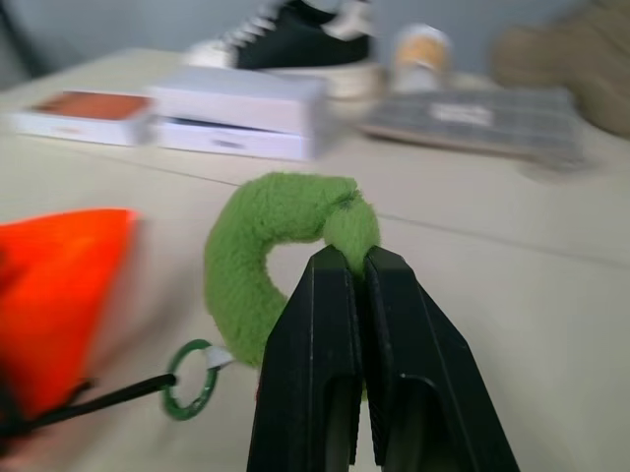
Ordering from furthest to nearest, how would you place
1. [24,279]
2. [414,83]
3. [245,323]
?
[414,83] → [24,279] → [245,323]

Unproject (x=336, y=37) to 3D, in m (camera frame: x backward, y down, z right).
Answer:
(-0.481, -0.243, 0.031)

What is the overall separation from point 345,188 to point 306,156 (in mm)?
293

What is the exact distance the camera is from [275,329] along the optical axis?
6.6 cm

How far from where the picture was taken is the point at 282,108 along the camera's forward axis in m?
0.369

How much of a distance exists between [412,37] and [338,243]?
20.88 inches

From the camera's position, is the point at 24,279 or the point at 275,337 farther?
the point at 24,279

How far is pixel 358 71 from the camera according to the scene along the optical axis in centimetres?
50.8

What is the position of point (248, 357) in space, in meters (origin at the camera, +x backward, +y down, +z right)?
(-0.090, 0.028, -0.014)

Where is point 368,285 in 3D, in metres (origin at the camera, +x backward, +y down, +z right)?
(-0.079, 0.010, 0.012)

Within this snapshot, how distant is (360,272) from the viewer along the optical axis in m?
0.089

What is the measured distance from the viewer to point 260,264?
0.099m

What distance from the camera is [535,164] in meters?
0.357

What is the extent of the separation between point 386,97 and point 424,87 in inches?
2.45

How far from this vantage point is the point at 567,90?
0.431 m

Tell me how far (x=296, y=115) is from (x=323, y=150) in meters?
0.051

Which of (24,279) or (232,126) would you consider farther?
(232,126)

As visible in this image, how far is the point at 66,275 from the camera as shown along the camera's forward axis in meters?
0.250

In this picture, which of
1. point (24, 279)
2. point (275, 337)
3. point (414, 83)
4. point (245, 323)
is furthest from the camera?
point (414, 83)

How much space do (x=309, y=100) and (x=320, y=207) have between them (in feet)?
0.963

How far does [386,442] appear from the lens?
2.52 inches

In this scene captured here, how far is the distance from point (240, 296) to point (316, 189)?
33mm
